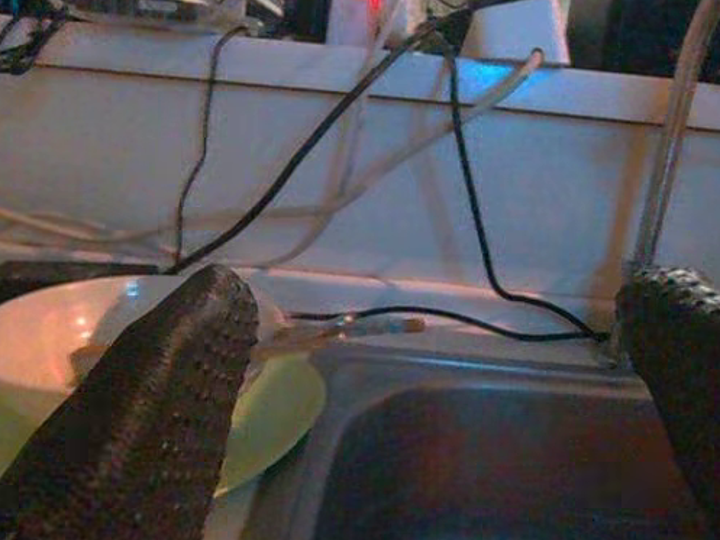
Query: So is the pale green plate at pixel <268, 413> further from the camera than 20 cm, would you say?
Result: Yes.
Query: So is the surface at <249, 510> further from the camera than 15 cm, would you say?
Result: Yes.
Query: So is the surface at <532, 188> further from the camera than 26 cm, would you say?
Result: Yes.
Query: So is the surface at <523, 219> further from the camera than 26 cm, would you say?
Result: Yes.
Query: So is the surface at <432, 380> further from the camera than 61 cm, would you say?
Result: No.
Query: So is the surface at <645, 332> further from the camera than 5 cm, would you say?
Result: Yes.
